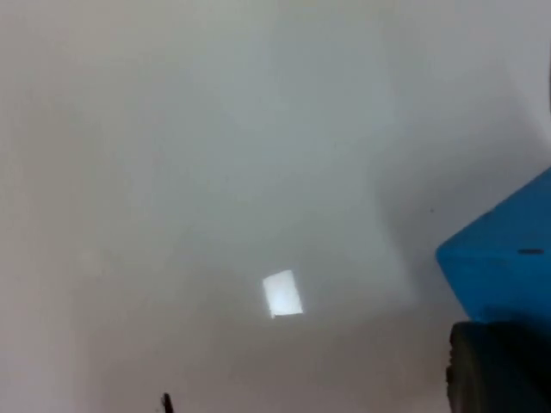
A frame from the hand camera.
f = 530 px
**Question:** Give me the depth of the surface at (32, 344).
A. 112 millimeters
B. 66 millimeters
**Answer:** A

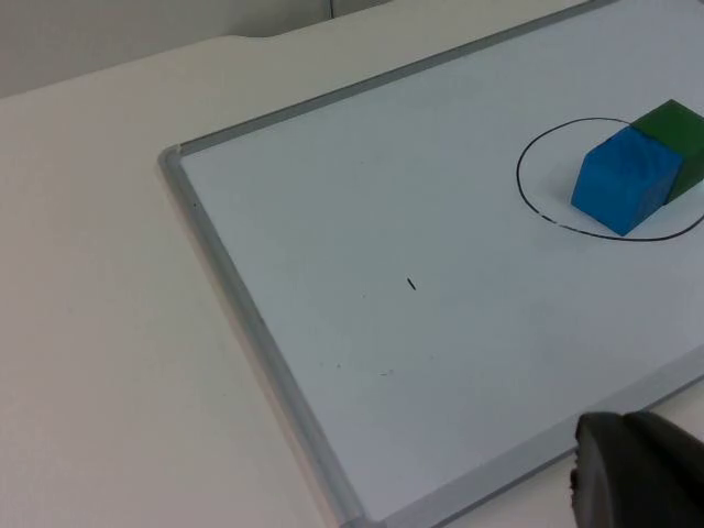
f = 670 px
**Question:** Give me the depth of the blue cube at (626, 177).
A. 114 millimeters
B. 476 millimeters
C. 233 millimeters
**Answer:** B

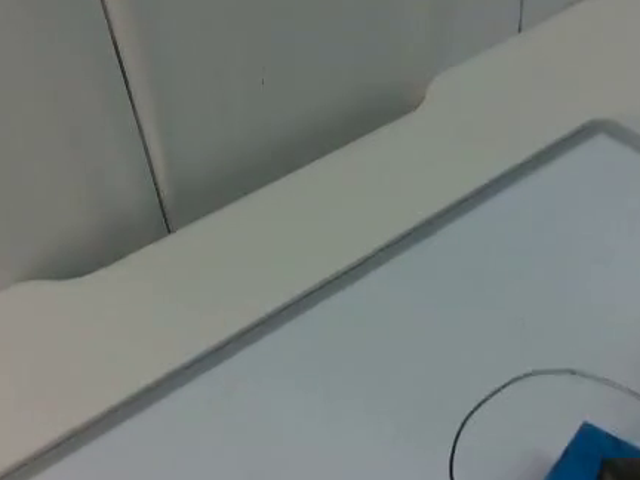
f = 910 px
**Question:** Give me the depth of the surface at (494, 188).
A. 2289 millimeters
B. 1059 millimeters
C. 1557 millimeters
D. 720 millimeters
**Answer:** D

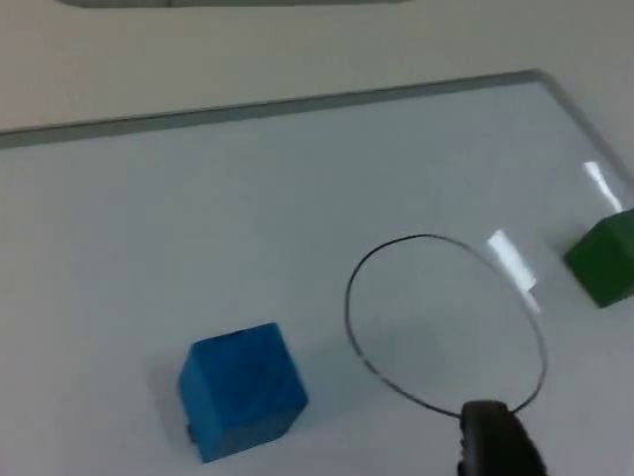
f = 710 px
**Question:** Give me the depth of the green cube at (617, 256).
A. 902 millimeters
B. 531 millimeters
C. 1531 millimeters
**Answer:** B

